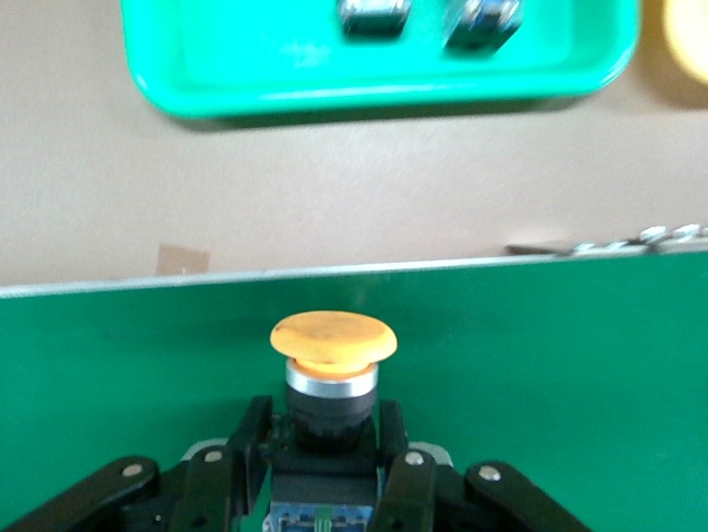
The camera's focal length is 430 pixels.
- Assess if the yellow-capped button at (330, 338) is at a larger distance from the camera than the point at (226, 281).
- No
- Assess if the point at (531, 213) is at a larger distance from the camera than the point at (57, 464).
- Yes
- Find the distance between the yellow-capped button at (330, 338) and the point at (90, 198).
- Just about 7.4 inches.
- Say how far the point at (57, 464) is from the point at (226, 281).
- Estimated: 4.3 inches.
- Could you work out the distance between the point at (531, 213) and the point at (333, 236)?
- approx 4.5 inches
